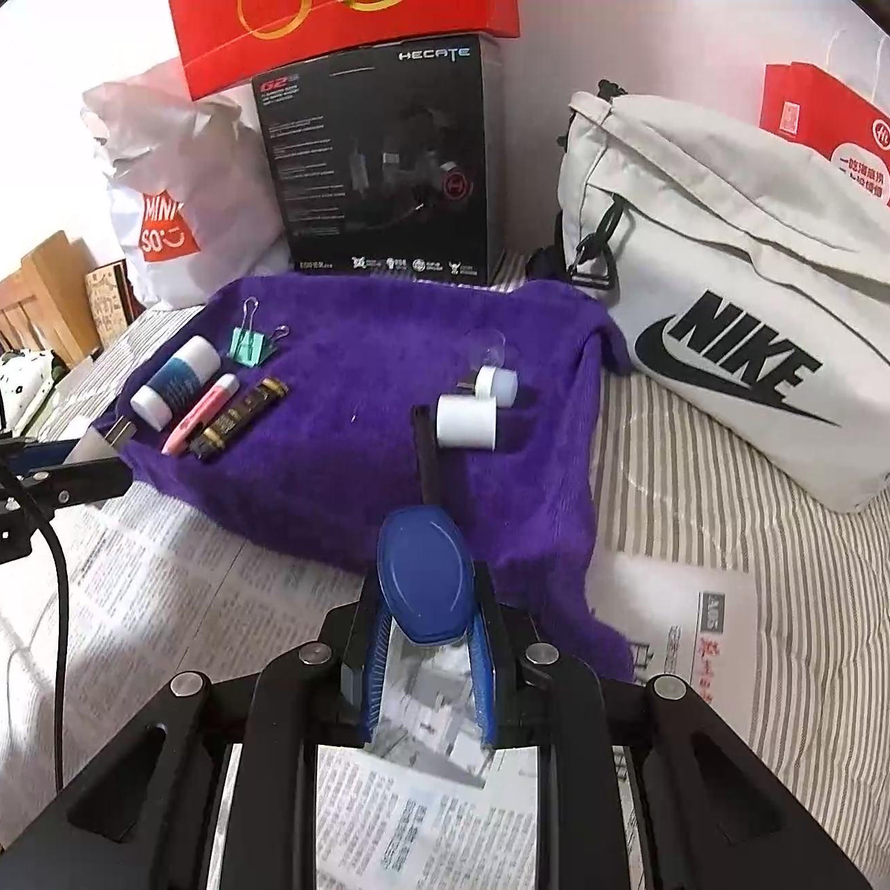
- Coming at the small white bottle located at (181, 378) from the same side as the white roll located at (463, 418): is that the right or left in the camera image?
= right
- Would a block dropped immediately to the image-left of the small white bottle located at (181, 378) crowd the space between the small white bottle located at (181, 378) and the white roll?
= no
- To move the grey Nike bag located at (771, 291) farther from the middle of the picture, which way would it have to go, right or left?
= right
